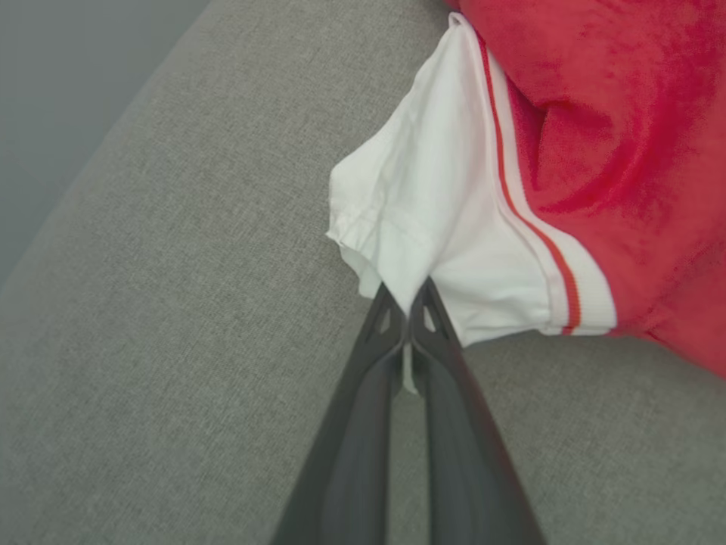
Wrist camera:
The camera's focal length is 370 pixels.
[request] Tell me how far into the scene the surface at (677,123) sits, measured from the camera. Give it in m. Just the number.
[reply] 0.118
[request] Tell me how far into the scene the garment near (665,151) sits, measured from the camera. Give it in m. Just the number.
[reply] 0.118
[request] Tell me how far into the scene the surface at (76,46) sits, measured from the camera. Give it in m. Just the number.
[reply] 0.354
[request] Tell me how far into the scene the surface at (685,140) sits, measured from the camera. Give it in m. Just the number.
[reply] 0.116
